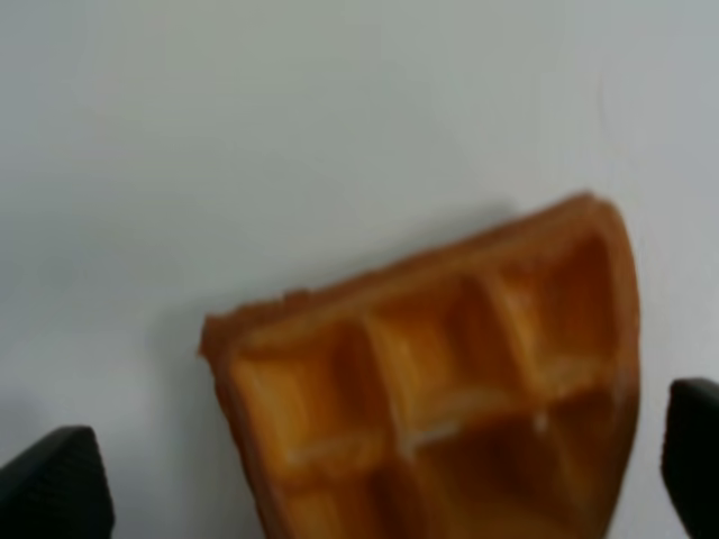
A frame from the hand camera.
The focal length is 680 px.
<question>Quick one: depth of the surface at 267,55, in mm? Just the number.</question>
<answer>173</answer>
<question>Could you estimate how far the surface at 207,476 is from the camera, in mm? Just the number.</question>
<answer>166</answer>
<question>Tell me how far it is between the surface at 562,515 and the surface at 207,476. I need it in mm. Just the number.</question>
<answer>84</answer>
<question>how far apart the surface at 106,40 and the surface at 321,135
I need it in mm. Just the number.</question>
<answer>60</answer>
